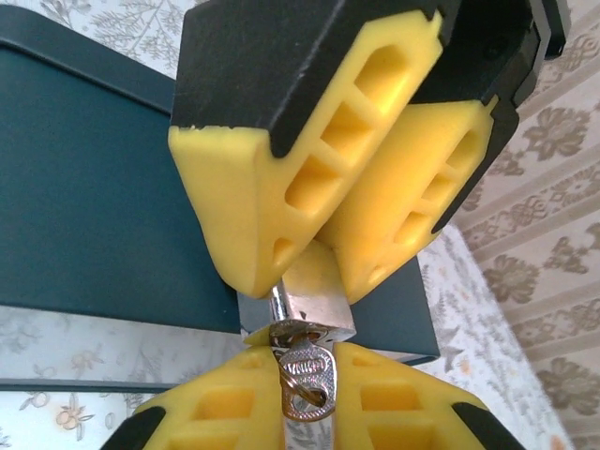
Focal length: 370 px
Query: What's the camera's distance to the small metal padlock at (314, 286)?
Result: The small metal padlock at (314, 286) sits about 8.8 cm away.
Query: What's the distance between the spot at pixel (202, 327) and the key at (302, 386)?
Result: It's about 2.7 cm.
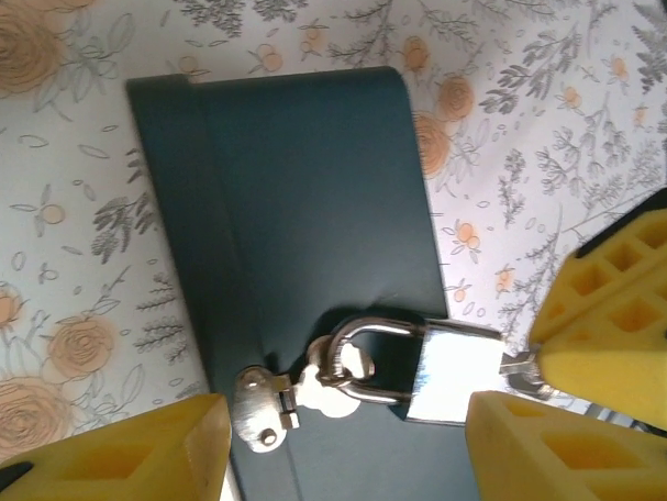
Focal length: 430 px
Query: What's the camera's distance to the small shiny padlock at (458, 369)?
Result: The small shiny padlock at (458, 369) sits about 11.6 cm away.
Query: What's the distance between the spot at pixel (181, 52) and the dark blue box at (303, 210)?
Result: It's about 15.2 cm.
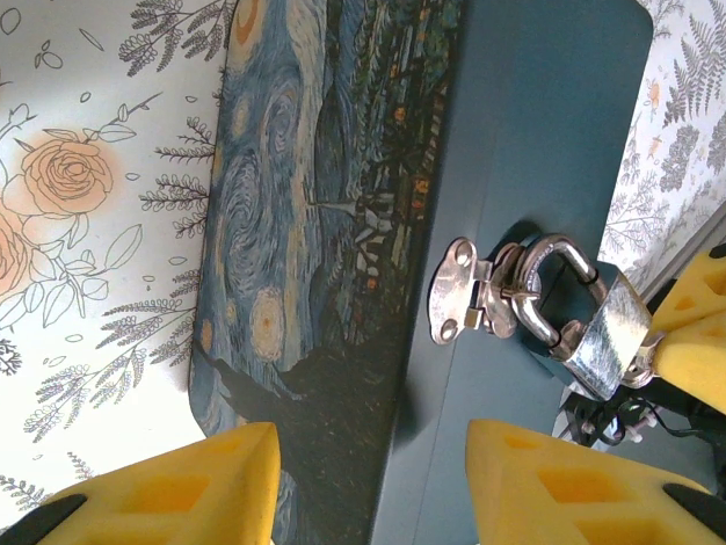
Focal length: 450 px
Query: What's the camera's distance to the padlock at (605, 327)?
Result: The padlock at (605, 327) sits about 11.2 cm away.
Query: What's the distance between the spot at pixel (194, 404) and the box at (339, 229)?
Result: It's about 12.8 cm.
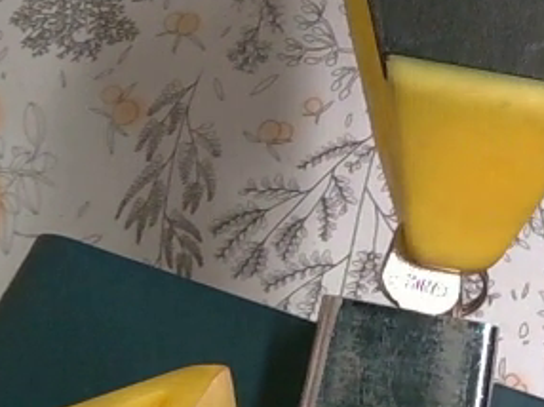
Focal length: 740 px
Query: What's the camera's distance to the dark blue box at (59, 333)?
Result: The dark blue box at (59, 333) sits about 14.8 cm away.
Query: What's the distance between the spot at pixel (476, 385) and the small brass-toned padlock at (396, 400)?
Result: It's about 1.3 cm.
